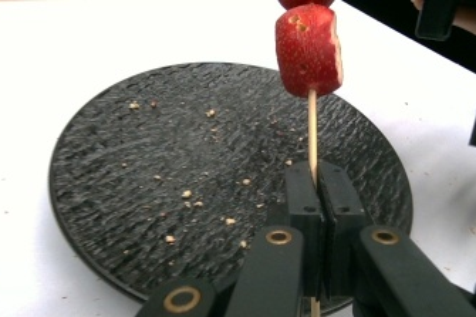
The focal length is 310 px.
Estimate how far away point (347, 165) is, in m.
0.214
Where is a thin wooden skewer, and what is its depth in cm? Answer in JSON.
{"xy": [316, 310], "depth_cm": 8.9}
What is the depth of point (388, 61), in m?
0.395
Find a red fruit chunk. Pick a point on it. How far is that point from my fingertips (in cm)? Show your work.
Where the fingertips would meet: at (306, 191), depth: about 11.4 cm
Red fruit chunk: at (307, 46), depth: about 9.7 cm
Forward = object depth - fingertip depth = 9.7 - 11.4 = -1.7 cm
Right of the fingertips: about -0.1 cm
Down from the fingertips: about -4.7 cm
Total distance = sqrt(forward^2 + right^2 + down^2) = sqrt((-1.7)^2 + (-0.1)^2 + (-4.7)^2) = 5.0 cm
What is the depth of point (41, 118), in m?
0.202
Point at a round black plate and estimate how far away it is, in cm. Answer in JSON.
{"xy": [145, 152], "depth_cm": 18.3}
